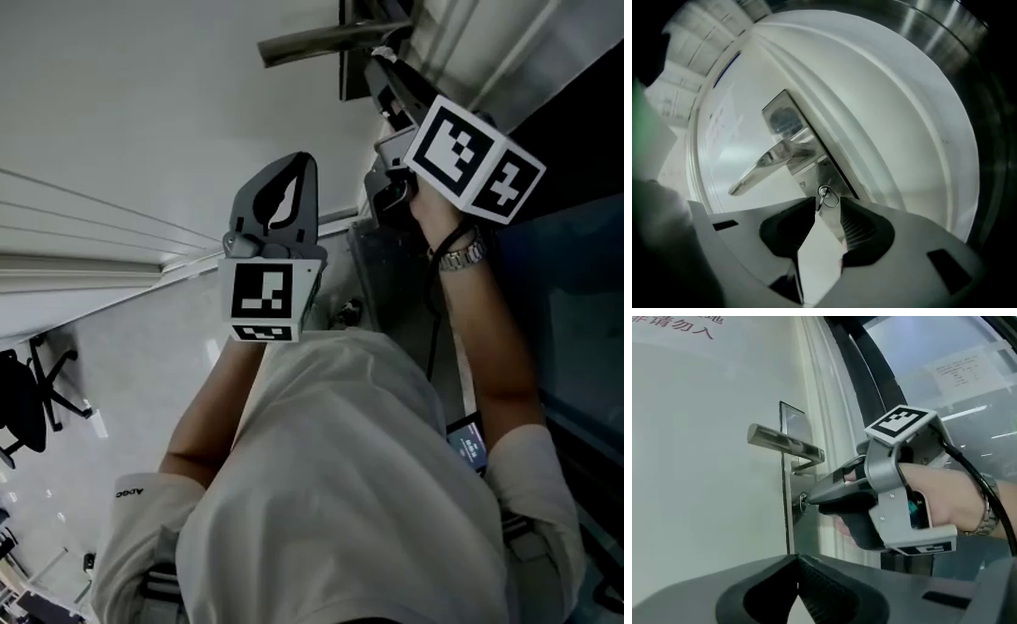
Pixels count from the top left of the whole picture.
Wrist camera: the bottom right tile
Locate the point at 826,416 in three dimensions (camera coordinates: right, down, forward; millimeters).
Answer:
(8, -129, 336)

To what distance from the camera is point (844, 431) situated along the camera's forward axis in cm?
36.0

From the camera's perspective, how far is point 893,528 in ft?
0.356

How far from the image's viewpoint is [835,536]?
0.860ft

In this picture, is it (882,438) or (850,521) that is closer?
(882,438)

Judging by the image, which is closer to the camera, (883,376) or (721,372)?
(721,372)

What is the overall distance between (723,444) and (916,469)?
22.8cm

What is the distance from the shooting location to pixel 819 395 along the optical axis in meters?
0.341

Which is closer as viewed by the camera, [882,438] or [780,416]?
[882,438]

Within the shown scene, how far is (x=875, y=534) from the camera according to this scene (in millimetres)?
151

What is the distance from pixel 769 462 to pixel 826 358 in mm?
433

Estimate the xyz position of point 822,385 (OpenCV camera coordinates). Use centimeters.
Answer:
(0.0, -22.6, 36.2)

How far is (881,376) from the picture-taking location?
26.76 inches

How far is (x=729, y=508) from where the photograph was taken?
0.150 m

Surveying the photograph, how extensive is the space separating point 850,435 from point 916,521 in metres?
0.291

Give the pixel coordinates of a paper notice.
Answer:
(960, 367)

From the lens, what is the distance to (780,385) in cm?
28.2

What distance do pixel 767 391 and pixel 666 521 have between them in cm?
26.9
